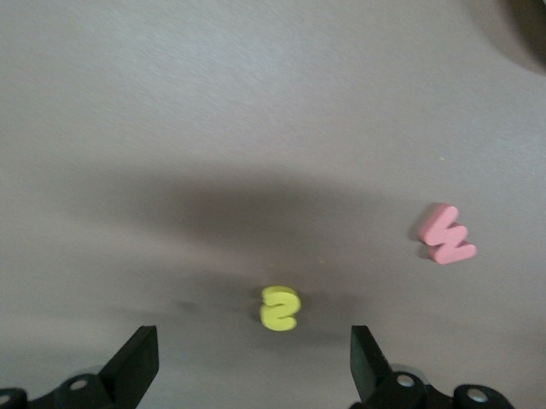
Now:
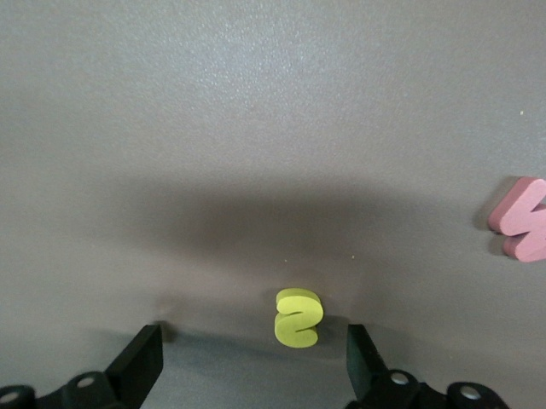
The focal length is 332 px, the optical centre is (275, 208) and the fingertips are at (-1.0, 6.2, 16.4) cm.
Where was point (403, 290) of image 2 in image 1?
[358, 286]
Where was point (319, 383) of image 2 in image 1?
[295, 357]
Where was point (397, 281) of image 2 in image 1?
[353, 279]
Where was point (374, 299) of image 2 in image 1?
[337, 294]
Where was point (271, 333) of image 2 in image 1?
[258, 320]
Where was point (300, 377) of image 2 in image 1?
[281, 353]
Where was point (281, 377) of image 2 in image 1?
[266, 353]
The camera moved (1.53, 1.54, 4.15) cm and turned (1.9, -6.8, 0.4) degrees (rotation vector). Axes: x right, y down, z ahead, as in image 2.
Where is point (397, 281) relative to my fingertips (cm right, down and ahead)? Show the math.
Same point in image 1: (353, 279)
Lens distortion: small, but there's too little parallax to triangulate reliably
Depth by eye ≈ 14.5 cm
Right of the camera = (x − centre x) × depth ÷ focal length = (397 − 275) × 14.5 ÷ 332 = 5.3 cm
Down from the camera = (y − centre y) × depth ÷ focal length = (281 − 208) × 14.5 ÷ 332 = 3.2 cm
From the fingertips = (right, down, depth) − fingertips = (5.3, 3.2, 14.5) − (-1.0, 6.2, 16.4) = (6.3, -3.0, -1.9) cm
Between the fingers? no
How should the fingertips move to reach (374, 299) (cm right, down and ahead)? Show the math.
Same point in image 1: (337, 294)
Lens distortion: small
Corrected for the turn = (337, 294) rotated by (-1.9, 6.8, -0.4) degrees = (380, 308)
Shift in y = 308 − 299 = 9 px, too small to triangulate
Depth by eye ≈ 14.7 cm
Right of the camera = (x − centre x) × depth ÷ focal length = (374 − 275) × 14.7 ÷ 332 = 4.4 cm
Down from the camera = (y − centre y) × depth ÷ focal length = (299 − 208) × 14.7 ÷ 332 = 4.0 cm
From the fingertips = (right, down, depth) − fingertips = (4.4, 4.0, 14.7) − (-1.0, 6.2, 16.4) = (5.4, -2.2, -1.7) cm
Between the fingers? no
